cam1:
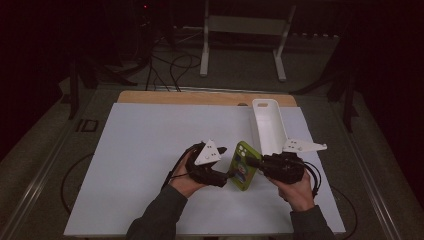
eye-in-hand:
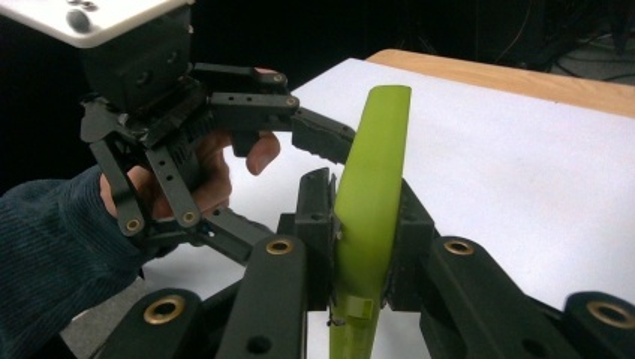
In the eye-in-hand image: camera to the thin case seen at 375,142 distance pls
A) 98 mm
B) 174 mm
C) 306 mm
A
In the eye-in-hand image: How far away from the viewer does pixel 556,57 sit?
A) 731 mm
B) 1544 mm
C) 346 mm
B
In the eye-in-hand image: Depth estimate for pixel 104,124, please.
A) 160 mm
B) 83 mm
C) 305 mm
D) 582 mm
A
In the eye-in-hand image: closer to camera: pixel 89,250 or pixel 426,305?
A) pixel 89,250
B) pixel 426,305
B
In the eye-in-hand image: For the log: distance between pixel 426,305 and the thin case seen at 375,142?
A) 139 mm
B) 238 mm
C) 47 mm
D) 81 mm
C
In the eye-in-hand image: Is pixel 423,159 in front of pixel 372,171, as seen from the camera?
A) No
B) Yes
A
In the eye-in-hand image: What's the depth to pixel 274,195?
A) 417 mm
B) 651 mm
A
